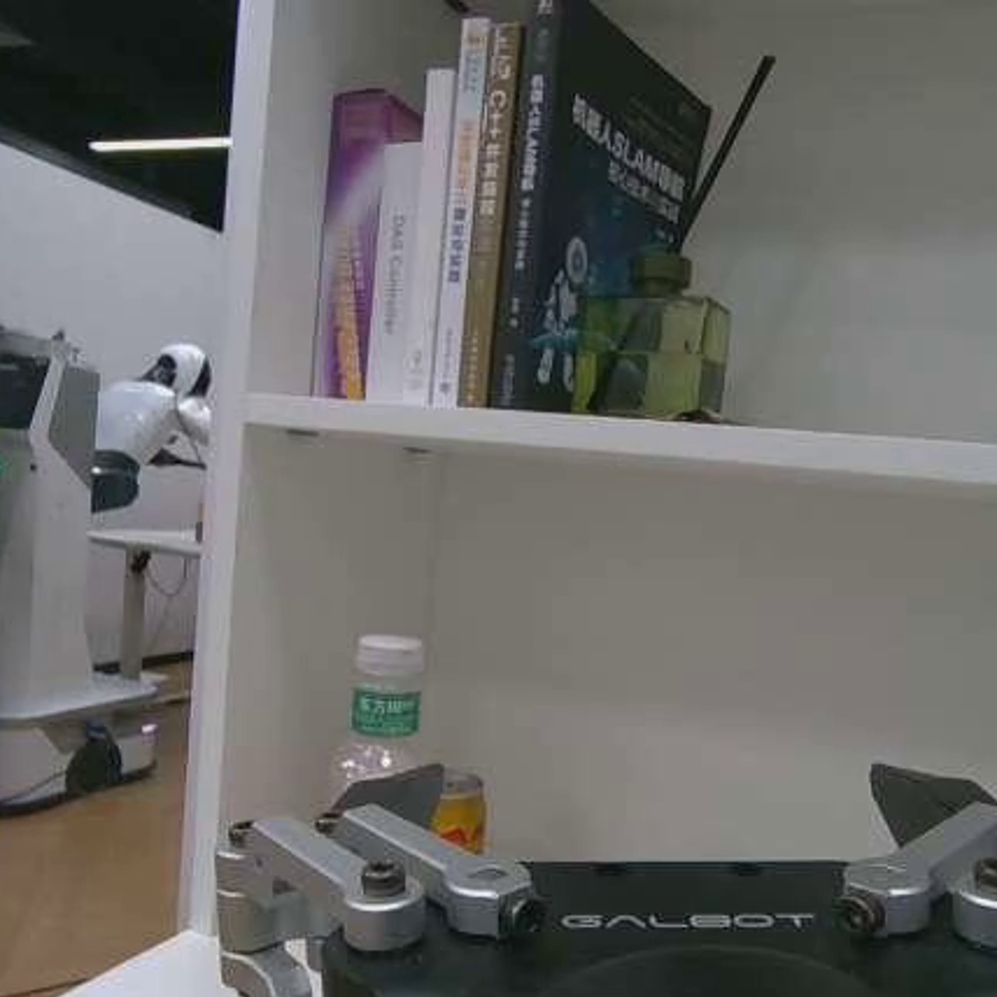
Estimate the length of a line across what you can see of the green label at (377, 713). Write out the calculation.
Real span: about 3.8 cm
Edge pixels: (352, 713), (418, 713)
Span in the image = 418 - 352 = 66 px
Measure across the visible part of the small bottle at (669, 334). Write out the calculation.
Real span: about 9.2 cm
Edge pixels: (583, 328), (727, 338)
Span in the image = sqrt((727 - 583)^2 + (338 - 328)^2) = 144 px
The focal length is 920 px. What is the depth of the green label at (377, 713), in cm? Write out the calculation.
Depth = focal length * real span / span in the image = 920 * 3.8 / 66 = 53.0 cm
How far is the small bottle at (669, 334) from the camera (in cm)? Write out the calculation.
Depth = focal length * real span / span in the image = 920 * 9.2 / 144 = 58.8 cm
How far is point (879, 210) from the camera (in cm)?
64.2
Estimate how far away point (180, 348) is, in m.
3.045
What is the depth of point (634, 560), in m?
0.710
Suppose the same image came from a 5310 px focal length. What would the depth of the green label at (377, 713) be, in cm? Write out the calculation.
Depth = focal length * real span / span in the image = 5310 * 3.8 / 66 = 305.7 cm
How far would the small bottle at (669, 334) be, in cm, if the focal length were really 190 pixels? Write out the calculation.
Depth = focal length * real span / span in the image = 190 * 9.2 / 144 = 12.1 cm
